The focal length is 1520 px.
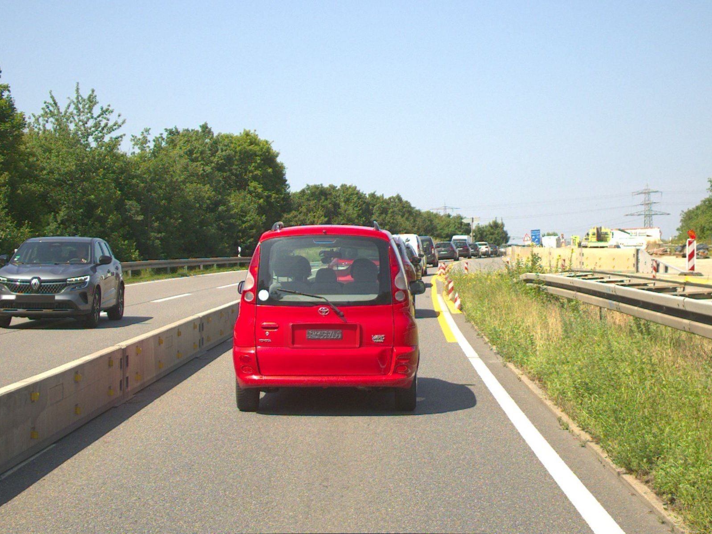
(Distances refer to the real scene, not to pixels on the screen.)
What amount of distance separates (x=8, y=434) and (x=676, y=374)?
589 centimetres

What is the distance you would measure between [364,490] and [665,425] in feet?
8.31

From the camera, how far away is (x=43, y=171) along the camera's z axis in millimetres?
59646

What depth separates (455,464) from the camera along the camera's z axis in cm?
1057

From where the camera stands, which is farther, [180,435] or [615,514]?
[180,435]

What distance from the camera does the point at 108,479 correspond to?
9736mm

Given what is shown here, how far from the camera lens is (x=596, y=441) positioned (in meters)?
11.3

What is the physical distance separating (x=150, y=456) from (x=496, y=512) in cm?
311

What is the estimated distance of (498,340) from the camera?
22775mm

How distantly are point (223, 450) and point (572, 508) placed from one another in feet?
10.7

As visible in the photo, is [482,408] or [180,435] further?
[482,408]

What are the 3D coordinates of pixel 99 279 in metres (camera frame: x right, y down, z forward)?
(-4.65, 0.23, 27.63)

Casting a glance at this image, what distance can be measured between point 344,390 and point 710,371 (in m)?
3.02

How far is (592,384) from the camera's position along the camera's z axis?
12871 millimetres

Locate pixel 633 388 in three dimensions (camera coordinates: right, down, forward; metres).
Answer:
(1.96, 0.85, 10.81)

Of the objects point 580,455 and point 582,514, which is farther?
point 580,455

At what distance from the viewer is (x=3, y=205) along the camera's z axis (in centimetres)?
5023

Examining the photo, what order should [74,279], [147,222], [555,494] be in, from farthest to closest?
1. [147,222]
2. [74,279]
3. [555,494]

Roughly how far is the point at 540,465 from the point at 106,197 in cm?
5788

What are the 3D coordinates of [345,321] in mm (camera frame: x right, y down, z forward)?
(-91, 460, 13042)

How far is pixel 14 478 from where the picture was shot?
978cm

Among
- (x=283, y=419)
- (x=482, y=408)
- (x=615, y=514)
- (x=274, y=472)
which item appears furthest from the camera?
(x=482, y=408)

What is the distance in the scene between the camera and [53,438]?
10.7 metres
